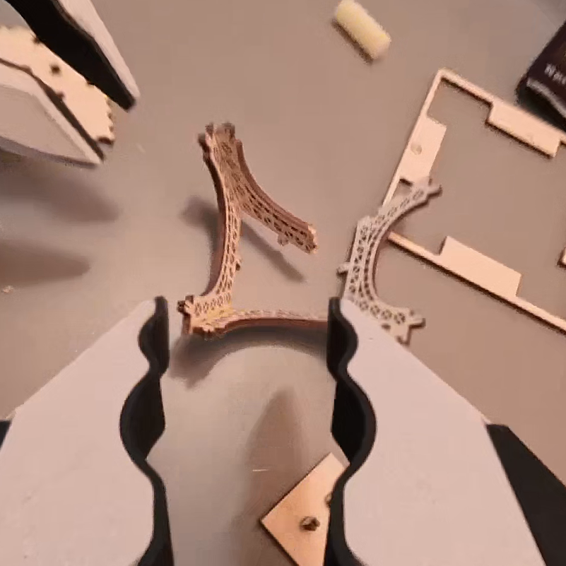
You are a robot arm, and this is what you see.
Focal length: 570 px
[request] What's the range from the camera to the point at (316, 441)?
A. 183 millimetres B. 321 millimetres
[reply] A
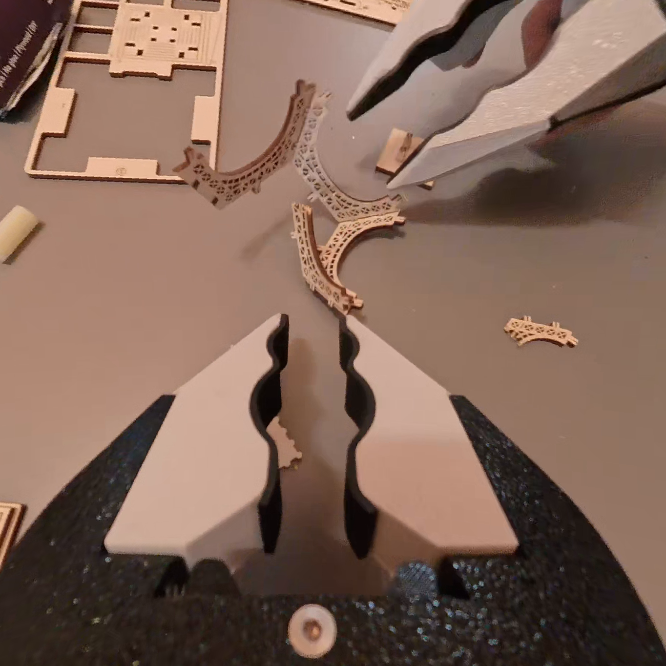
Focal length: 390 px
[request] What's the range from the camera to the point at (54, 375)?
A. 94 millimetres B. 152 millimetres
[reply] B
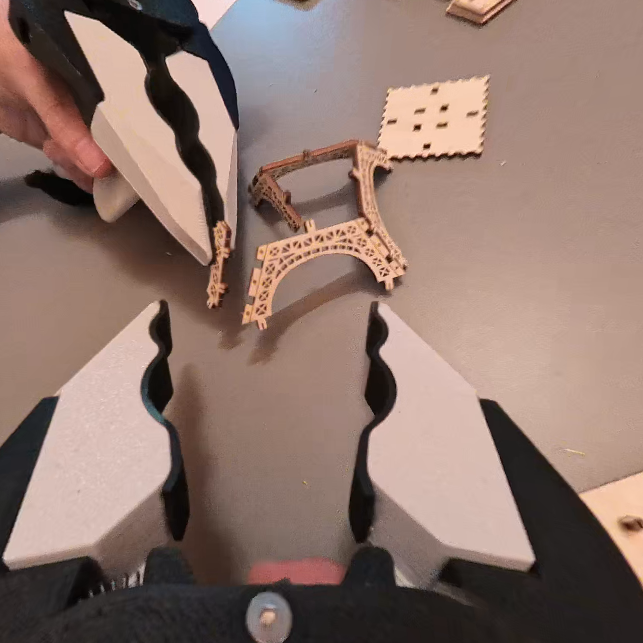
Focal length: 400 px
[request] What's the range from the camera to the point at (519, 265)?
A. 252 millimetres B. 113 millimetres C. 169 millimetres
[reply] C
